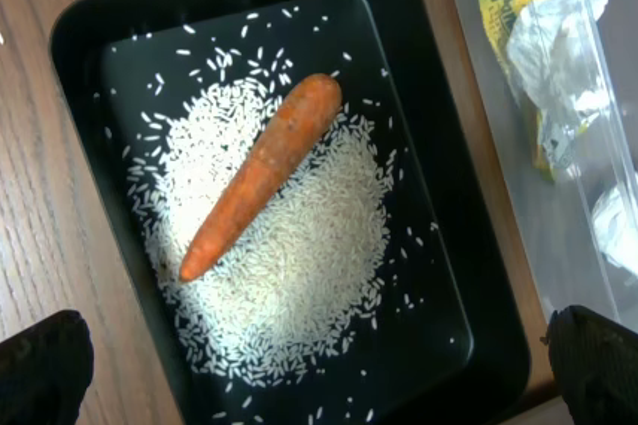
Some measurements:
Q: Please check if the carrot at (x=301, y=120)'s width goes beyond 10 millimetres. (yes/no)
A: Yes.
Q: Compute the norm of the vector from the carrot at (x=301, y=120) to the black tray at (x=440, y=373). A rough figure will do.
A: 183 millimetres.
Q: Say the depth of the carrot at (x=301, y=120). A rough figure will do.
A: 251 millimetres.
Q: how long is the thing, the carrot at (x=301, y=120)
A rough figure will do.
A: 129 millimetres.
